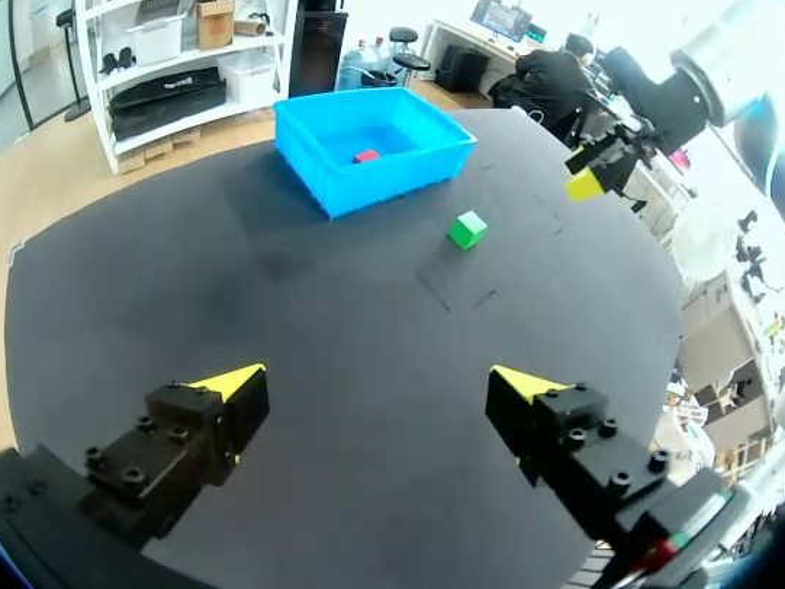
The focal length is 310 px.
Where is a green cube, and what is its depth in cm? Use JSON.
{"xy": [466, 229], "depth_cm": 33.3}
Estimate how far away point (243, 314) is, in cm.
24.9
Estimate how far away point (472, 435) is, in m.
0.222
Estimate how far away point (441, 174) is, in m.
0.406
